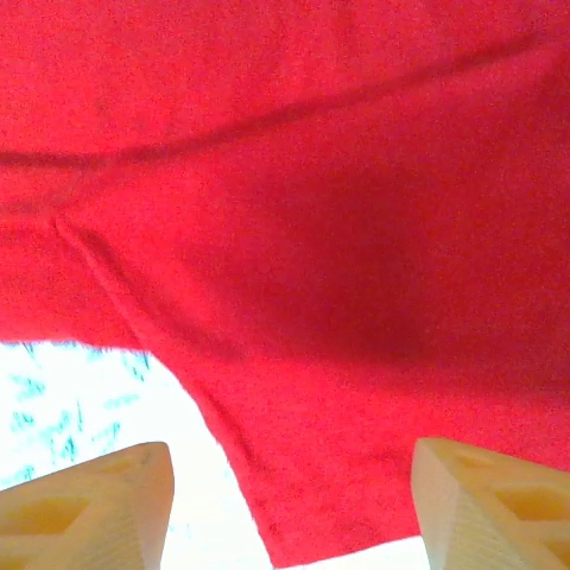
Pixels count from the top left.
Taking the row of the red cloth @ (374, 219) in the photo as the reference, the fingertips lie below it.
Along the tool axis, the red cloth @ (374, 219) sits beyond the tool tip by 95 millimeters.
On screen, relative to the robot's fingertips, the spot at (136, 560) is lower.
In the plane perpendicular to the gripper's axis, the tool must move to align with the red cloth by 32 millimeters to the right and 21 millimeters up.
